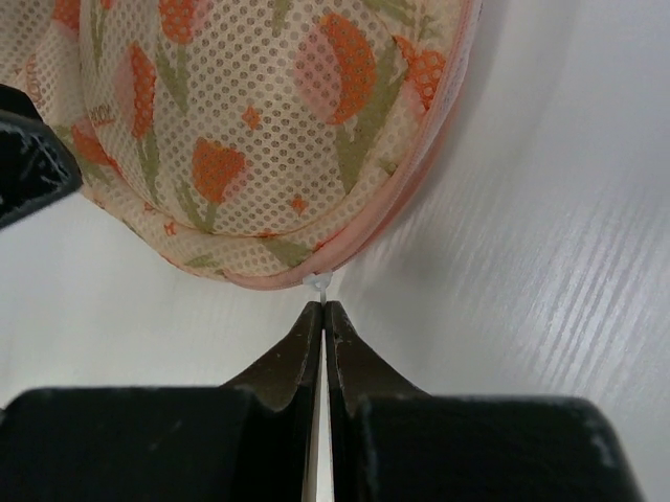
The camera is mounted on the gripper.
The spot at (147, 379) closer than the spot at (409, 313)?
no
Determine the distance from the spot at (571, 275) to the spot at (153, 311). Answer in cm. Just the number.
19
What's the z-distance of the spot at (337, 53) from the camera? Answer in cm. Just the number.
11
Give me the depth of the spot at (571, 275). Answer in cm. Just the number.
14
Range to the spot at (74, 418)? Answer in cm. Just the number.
3
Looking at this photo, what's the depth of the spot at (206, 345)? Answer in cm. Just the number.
20
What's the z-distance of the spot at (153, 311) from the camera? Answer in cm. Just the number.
20
